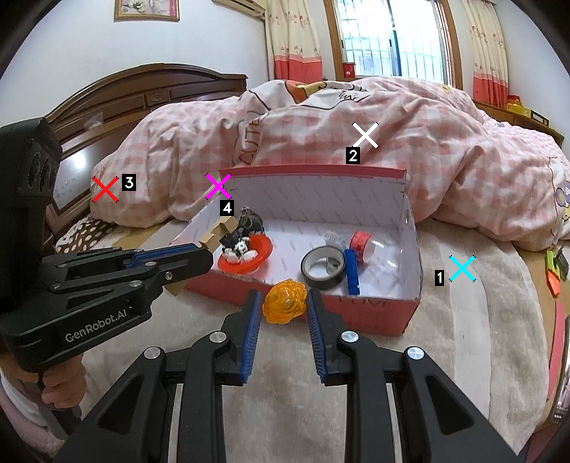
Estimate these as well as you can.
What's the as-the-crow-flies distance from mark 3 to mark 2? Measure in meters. 0.540 meters
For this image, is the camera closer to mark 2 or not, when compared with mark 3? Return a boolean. true
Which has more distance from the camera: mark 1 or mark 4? mark 4
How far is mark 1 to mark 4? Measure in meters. 0.390 meters
